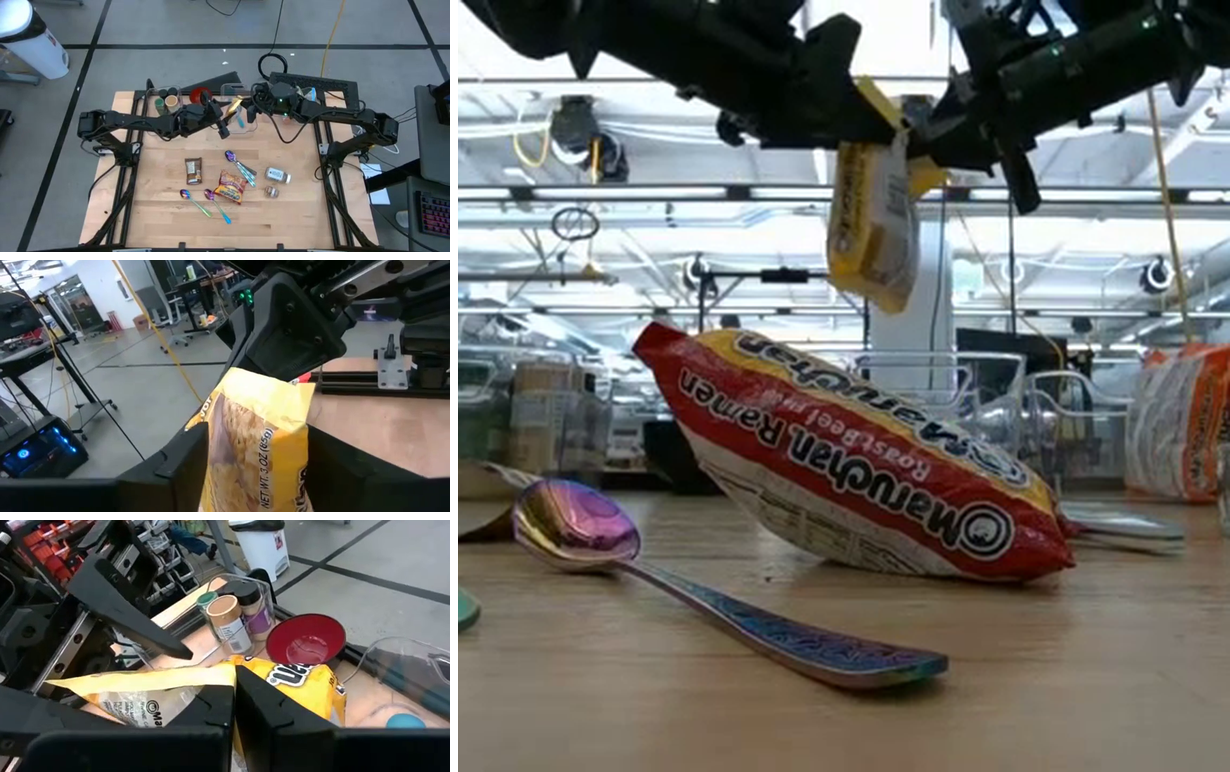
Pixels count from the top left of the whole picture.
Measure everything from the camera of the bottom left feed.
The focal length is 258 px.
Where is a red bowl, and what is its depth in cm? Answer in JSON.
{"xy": [306, 640], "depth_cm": 41.3}
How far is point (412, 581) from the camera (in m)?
1.59
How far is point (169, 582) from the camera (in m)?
2.27
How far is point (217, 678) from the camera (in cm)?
9.0
